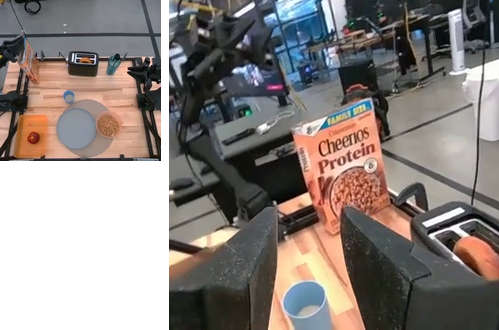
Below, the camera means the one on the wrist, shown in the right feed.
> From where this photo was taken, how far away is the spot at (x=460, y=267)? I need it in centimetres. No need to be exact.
7 centimetres.
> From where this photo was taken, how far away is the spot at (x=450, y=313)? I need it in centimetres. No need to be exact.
5 centimetres.
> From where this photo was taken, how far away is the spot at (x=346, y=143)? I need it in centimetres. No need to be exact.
76 centimetres.
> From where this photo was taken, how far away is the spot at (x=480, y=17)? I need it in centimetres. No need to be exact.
514 centimetres.
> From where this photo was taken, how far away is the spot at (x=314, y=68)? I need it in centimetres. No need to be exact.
515 centimetres.
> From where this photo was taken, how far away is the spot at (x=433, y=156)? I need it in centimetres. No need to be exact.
284 centimetres.
